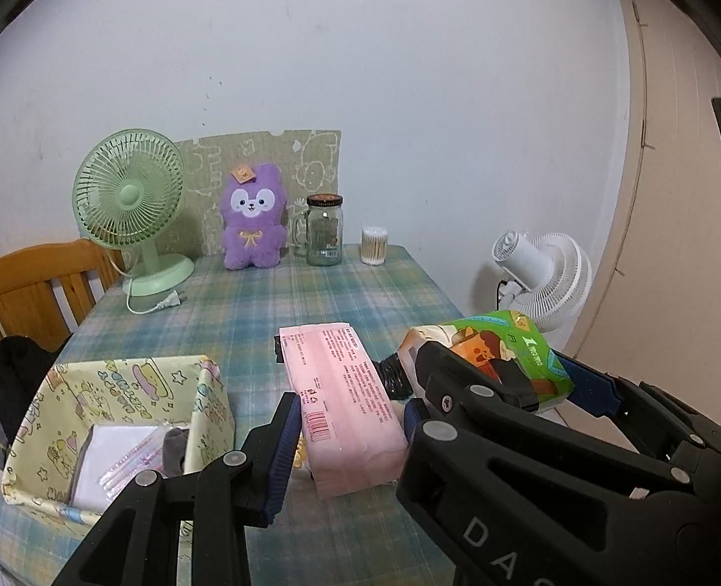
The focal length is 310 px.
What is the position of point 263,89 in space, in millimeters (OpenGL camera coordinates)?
(-198, 437, -516)

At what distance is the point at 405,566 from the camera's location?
163mm

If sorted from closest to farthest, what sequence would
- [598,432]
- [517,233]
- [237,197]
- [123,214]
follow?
1. [123,214]
2. [237,197]
3. [517,233]
4. [598,432]

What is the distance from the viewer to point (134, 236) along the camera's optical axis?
41.6cm

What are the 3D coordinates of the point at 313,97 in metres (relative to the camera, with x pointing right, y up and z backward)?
(-0.096, 0.424, -0.553)

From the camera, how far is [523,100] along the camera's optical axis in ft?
2.080

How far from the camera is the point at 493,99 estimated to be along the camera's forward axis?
0.623 meters

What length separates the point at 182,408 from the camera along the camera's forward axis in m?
0.235

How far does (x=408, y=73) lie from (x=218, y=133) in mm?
440

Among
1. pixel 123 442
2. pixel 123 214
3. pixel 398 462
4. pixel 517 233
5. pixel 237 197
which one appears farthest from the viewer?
pixel 517 233

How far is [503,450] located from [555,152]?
1.011 m

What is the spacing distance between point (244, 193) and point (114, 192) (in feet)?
0.868

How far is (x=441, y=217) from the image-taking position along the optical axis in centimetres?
76.4

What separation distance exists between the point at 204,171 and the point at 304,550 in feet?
2.250

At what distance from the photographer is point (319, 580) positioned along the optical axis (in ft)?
0.490

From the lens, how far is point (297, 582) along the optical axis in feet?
0.479

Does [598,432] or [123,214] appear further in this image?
[598,432]

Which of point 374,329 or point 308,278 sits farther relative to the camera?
point 308,278

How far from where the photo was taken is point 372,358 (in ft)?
1.268

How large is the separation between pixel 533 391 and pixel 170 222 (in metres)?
0.576

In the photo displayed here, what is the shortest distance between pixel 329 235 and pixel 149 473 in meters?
0.567

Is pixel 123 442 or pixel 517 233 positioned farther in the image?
pixel 517 233

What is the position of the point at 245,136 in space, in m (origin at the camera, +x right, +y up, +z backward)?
(-0.241, 0.342, -0.560)
